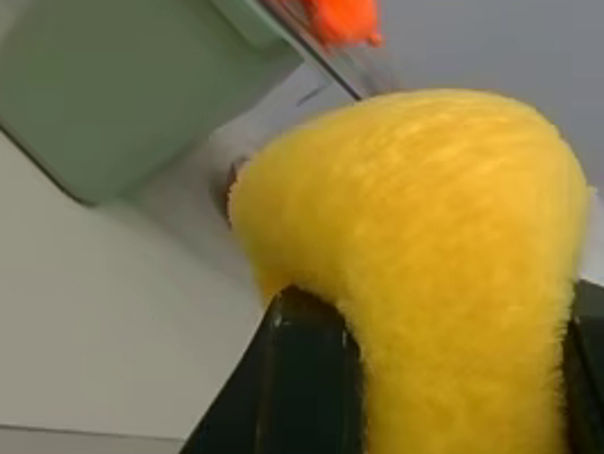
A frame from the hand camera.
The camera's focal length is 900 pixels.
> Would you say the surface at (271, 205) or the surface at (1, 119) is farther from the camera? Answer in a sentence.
That's the surface at (1, 119).
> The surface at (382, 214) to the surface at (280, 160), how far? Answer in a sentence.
I get 20 millimetres.
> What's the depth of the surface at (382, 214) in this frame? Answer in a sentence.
I'd say 80 millimetres.
